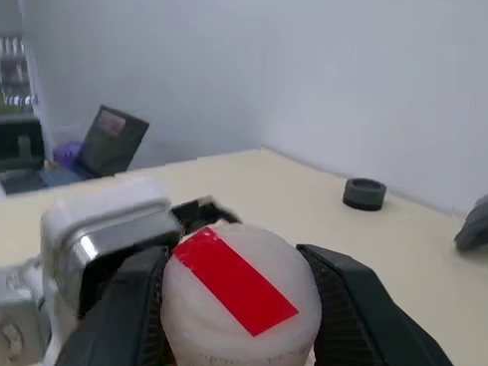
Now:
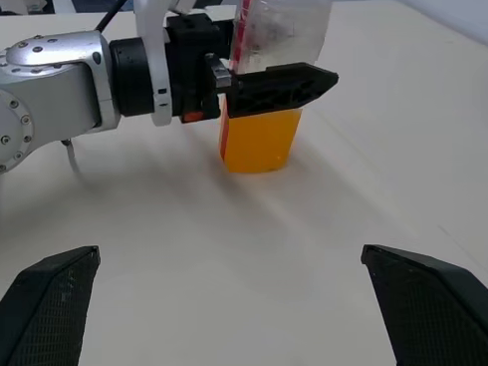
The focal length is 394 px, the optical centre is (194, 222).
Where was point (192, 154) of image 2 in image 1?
hidden
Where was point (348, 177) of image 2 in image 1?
hidden
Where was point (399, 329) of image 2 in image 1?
on the gripper
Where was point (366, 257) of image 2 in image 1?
on the gripper
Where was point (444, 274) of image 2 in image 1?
on the gripper
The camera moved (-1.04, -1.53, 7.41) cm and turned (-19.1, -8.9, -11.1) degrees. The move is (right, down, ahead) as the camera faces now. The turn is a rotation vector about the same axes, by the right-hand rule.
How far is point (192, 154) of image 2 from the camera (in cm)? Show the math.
In image 1: hidden, so can't triangulate
Estimated depth ≈ 36.8 cm
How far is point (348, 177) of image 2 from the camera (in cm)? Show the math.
In image 1: hidden, so can't triangulate
Estimated depth ≈ 36.6 cm
